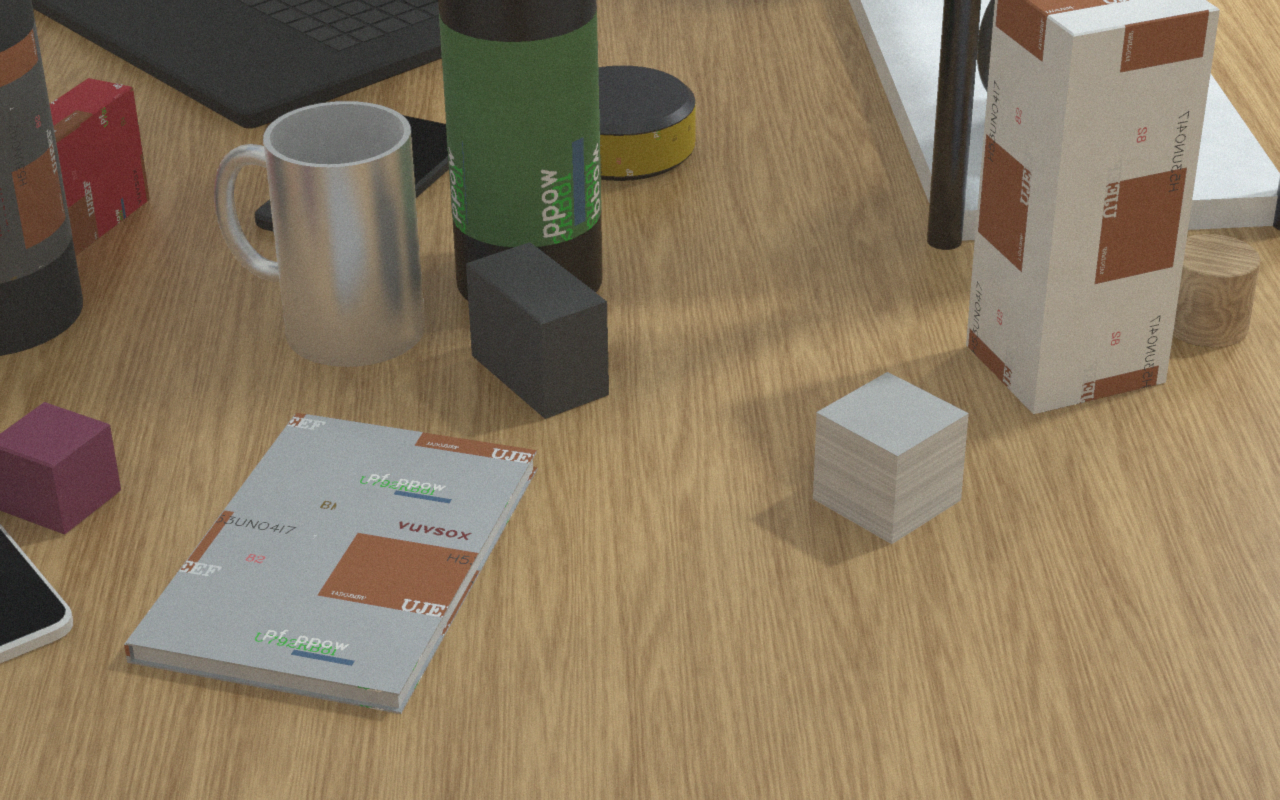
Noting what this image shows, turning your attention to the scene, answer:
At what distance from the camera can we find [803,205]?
1.21m

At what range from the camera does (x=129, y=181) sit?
119.8 cm

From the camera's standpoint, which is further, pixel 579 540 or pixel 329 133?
pixel 329 133

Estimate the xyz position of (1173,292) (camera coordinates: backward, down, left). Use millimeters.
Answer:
(-1026, -50, -248)

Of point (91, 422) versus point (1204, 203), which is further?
point (1204, 203)

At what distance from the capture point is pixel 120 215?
119.7 cm

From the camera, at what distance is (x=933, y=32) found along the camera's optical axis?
1.35 m

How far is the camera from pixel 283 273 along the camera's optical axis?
106.5 cm

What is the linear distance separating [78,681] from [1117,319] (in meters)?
0.49

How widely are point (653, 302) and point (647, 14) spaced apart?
0.36 metres

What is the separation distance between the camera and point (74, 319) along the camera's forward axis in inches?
43.77

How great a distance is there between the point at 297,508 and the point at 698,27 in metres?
0.56

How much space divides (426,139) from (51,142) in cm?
25.4

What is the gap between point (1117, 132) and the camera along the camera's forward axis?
3.161 ft

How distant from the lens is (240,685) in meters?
0.88

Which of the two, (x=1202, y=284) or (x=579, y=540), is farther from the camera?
(x=1202, y=284)

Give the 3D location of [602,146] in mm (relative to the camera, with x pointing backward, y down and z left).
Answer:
(-1219, -140, 21)
